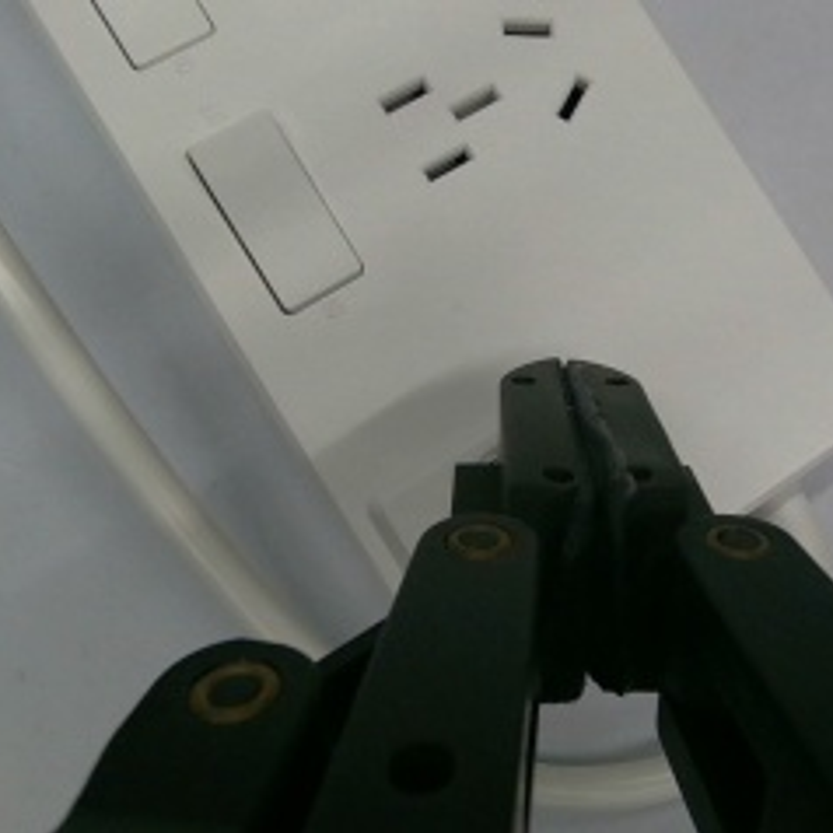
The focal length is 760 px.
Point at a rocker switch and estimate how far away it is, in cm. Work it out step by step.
Pixel: (274, 211)
Edges: (226, 130), (325, 296)
Size in pixels = √((325 − 226)² + (296 − 130)²) = 193 px
Actual size ≈ 2.9 cm
Distance from the camera = focal length × actual size / size in pixels = 760 × 2.9 / 193 = 11.4 cm
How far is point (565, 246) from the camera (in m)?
0.118
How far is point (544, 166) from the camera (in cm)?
11.9
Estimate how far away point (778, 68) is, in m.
0.152
